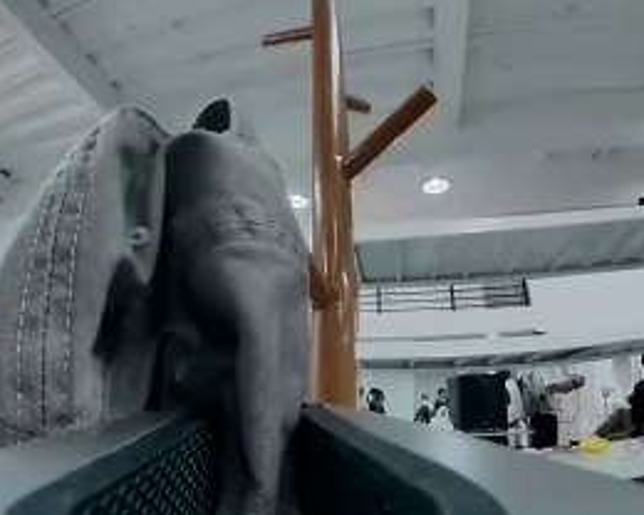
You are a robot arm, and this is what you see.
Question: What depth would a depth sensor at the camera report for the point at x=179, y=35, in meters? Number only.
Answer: 1.68

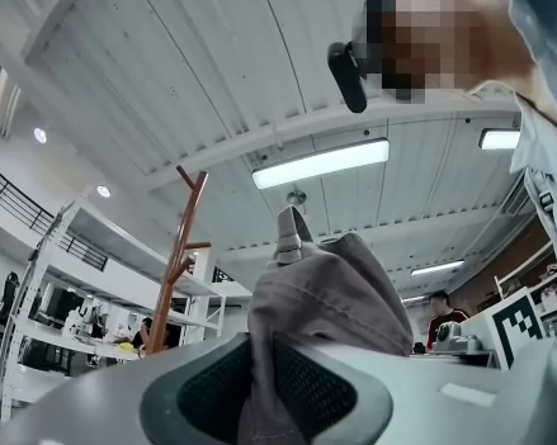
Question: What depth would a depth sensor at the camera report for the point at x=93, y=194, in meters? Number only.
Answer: 2.02

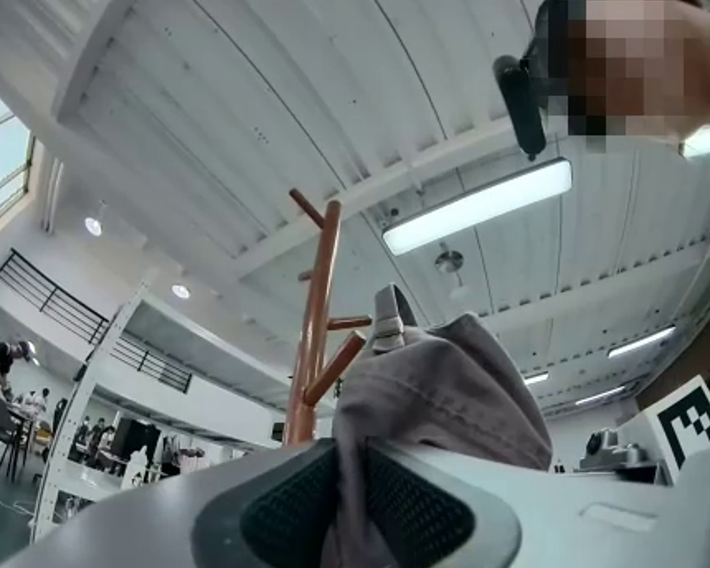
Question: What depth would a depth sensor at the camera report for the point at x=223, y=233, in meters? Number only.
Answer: 2.01

